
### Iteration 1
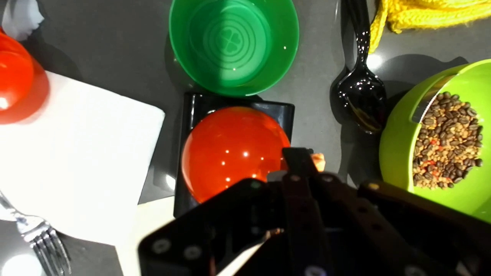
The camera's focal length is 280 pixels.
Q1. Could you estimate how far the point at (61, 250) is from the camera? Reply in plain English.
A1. Around 11.4 inches.

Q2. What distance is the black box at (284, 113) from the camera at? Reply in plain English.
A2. Its depth is about 9.5 inches.


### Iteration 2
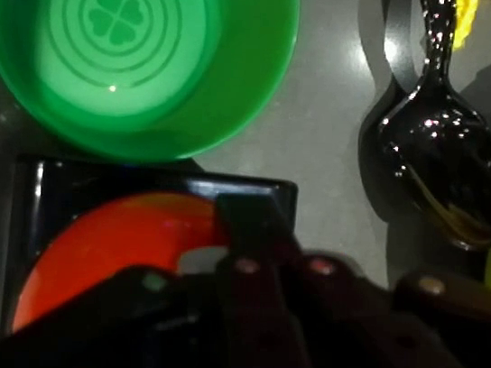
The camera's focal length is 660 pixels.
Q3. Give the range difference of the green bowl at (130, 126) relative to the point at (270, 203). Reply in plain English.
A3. By about 4.4 inches.

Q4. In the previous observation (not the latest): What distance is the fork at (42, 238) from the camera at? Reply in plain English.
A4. Around 11.2 inches.


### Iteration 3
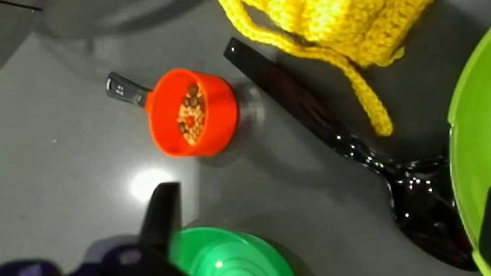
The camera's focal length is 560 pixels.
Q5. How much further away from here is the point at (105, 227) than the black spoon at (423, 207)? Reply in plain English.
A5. About 5.5 inches.

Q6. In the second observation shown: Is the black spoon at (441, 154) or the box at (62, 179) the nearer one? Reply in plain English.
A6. The box sits closer.

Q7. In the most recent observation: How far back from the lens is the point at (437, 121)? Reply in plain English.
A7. 14.1 inches from the camera.

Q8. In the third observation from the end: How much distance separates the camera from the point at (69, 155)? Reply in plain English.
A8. Approximately 11.1 inches.

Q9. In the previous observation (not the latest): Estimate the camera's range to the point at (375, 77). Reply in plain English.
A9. Somewhere near 13.1 inches.

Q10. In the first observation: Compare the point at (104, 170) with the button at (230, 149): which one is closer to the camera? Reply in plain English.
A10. The nearer one is the button at (230, 149).

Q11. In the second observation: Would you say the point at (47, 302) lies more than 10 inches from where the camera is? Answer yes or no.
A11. No.

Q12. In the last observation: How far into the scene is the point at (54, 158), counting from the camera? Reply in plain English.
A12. About 19.8 inches.

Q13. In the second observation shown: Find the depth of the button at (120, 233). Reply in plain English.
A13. Its depth is about 7.0 inches.

